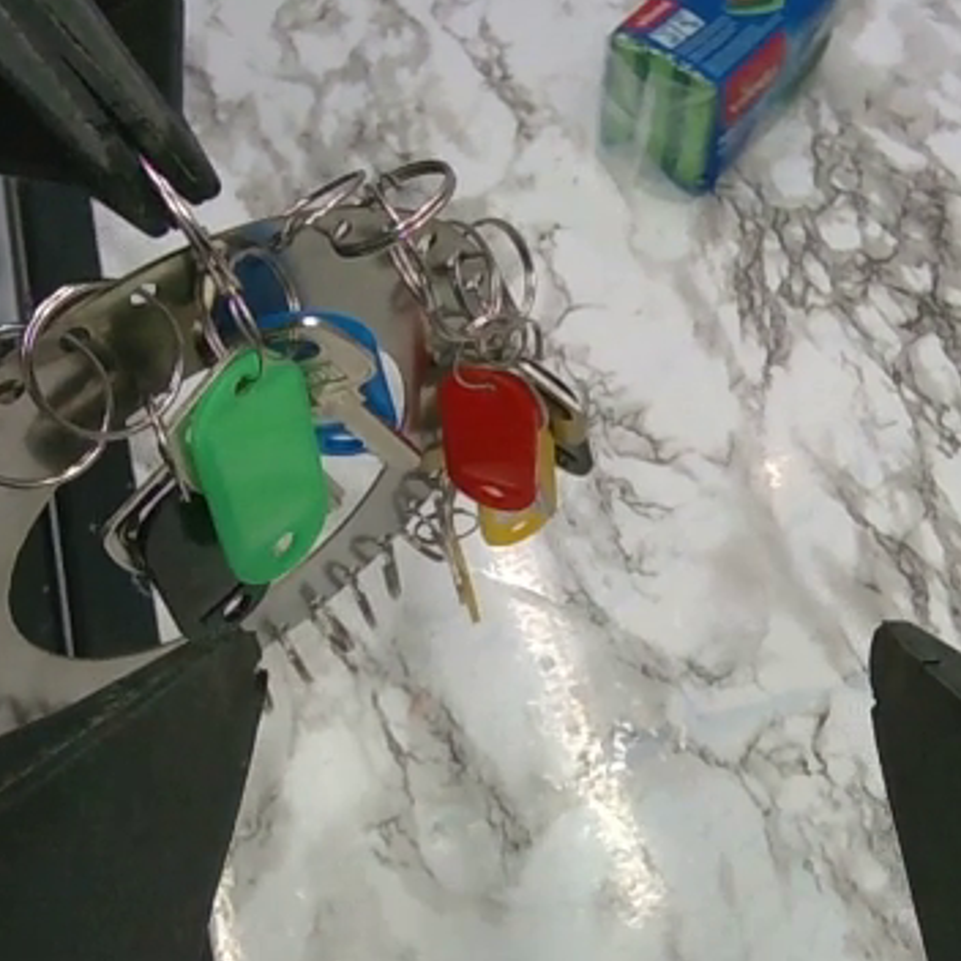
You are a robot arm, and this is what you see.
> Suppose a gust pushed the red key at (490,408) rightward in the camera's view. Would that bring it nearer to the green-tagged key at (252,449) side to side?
no
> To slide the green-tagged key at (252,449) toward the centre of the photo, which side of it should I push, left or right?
left
